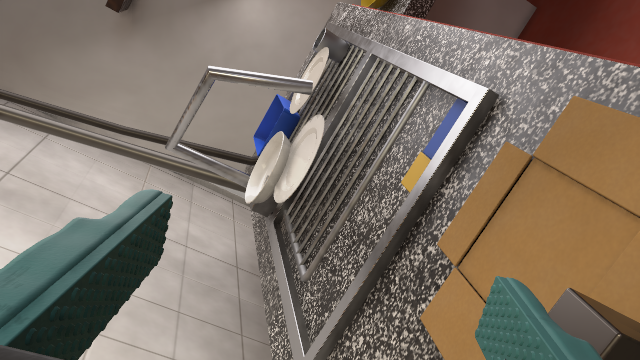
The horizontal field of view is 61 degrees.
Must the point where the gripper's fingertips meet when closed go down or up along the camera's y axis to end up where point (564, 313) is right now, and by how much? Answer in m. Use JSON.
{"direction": "down", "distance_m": 0.036}

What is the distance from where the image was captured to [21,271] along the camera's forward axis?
109 mm

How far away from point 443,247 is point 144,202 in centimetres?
57.8

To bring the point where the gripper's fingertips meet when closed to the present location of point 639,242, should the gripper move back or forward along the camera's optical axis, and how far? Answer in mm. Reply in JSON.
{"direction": "forward", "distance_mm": 269}

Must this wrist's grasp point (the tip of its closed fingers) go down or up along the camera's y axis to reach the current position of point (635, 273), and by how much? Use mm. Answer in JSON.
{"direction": "down", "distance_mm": 47}

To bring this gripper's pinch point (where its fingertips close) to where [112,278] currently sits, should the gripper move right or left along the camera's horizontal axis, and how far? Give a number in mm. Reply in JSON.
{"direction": "left", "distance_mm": 53}

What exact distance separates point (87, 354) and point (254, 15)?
153.5cm

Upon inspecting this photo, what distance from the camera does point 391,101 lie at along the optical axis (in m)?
1.070

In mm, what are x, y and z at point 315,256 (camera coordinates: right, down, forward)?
(-9, 153, 1081)

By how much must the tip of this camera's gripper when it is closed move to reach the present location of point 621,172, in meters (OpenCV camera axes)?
(0.277, -0.037, 0.316)

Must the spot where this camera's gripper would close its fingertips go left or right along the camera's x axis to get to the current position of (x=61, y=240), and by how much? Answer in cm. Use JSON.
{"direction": "left", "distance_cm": 6.3}

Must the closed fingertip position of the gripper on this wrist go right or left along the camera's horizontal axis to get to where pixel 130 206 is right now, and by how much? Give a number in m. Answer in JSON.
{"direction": "left", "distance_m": 0.058}

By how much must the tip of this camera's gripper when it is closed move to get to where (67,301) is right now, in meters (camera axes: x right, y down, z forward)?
(-0.053, -0.005, -0.075)

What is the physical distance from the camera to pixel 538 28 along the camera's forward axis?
2385 millimetres

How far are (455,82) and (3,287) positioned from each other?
804 millimetres

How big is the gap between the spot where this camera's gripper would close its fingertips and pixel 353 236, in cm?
78.9

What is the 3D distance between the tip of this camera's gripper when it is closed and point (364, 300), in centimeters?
67.1

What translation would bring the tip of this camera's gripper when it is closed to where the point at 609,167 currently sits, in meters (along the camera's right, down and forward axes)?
(0.274, -0.042, 0.331)

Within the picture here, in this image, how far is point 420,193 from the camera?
78.5 centimetres

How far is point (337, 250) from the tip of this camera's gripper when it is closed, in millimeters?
825
